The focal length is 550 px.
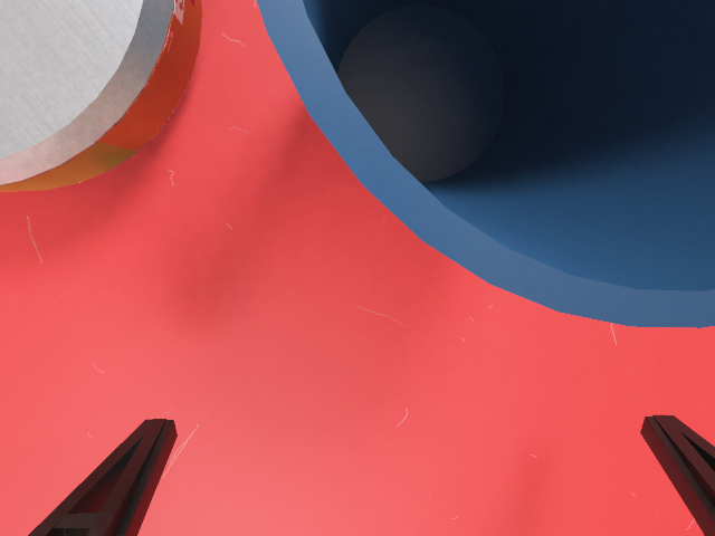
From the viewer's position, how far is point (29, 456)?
143 millimetres

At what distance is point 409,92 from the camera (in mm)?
136

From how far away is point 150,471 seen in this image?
0.107 metres

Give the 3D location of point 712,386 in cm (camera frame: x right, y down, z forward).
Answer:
(10.4, 3.5, 16.1)

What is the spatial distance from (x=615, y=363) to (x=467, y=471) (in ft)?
0.172

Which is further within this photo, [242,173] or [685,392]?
[685,392]

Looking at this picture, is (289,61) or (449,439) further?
(449,439)

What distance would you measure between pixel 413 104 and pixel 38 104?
0.082 metres

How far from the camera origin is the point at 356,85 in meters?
0.135

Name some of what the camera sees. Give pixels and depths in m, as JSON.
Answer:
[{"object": "cup", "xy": [530, 139], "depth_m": 0.120}]

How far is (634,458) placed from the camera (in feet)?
0.529

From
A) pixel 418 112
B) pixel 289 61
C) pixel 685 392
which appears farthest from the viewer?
pixel 685 392

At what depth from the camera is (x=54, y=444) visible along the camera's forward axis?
14.3 centimetres

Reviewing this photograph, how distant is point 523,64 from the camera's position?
128 mm

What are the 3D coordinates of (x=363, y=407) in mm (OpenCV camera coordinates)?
(2, 38, 150)

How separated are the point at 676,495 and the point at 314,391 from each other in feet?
0.375

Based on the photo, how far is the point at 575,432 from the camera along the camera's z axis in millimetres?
158

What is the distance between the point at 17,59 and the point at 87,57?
0.012 meters
